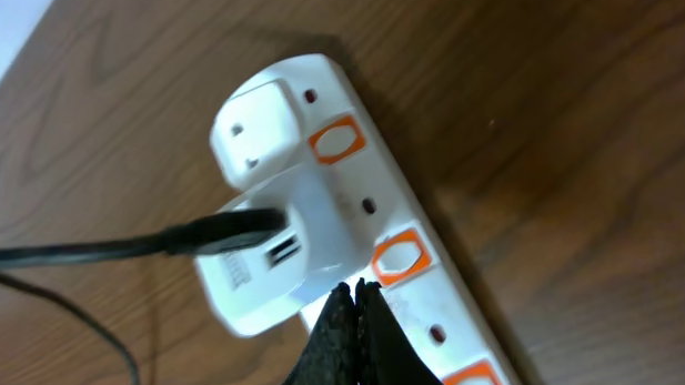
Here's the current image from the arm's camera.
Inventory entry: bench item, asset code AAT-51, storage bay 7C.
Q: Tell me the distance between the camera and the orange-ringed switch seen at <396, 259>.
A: Maybe 13.9 cm.
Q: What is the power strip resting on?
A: The power strip is resting on a brown wood-grain surface.
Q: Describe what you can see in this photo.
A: A white power strip with orange-framed switches lies on a brown wooden surface. A white adapter is plugged into it, with a black cable running from the adapter off to the left. The dark tips of a gripper reach in from the bottom edge.
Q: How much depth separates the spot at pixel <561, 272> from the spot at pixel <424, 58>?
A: The spot at pixel <424, 58> sits 2.3 cm further back.
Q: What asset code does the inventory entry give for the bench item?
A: The asset code is AAT-51.
